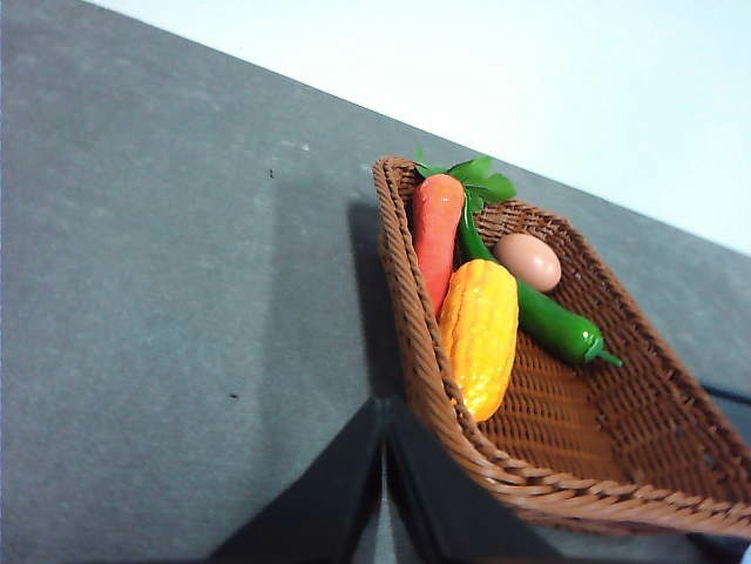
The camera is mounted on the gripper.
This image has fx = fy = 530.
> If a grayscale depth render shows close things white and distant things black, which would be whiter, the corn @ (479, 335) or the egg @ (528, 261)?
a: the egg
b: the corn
b
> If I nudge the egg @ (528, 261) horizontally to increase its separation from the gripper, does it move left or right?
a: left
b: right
b
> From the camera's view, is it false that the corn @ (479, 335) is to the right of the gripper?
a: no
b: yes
a
